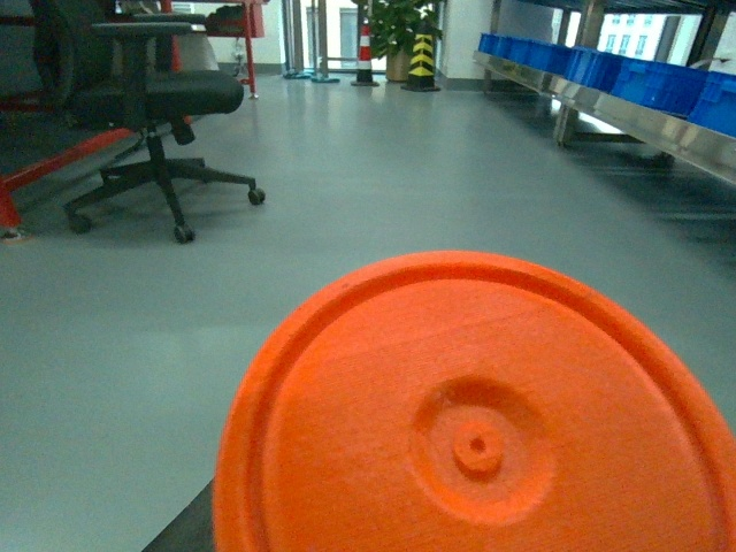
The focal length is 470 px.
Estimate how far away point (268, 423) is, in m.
0.09
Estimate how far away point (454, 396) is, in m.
0.09
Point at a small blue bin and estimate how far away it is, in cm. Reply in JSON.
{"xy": [656, 85], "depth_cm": 158.5}
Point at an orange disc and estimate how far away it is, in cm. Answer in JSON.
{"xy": [453, 399], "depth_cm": 8.8}
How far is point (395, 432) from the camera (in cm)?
8.5
